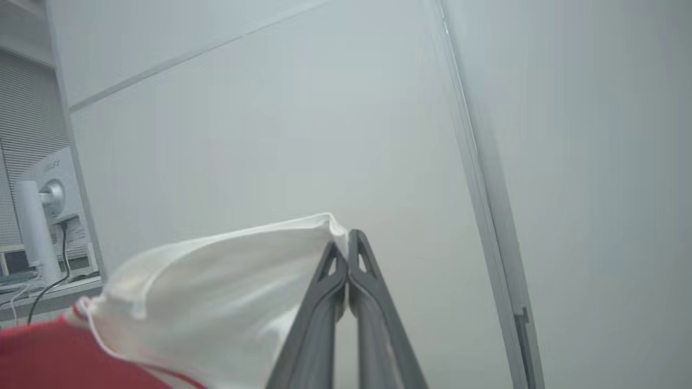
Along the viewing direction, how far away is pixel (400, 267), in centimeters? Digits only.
56.1
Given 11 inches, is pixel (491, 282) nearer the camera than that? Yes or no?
no
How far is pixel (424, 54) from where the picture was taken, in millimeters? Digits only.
512
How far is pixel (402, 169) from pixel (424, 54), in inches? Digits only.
8.9
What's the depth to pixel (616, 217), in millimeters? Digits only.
471
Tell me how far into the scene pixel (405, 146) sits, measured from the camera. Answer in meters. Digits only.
0.535
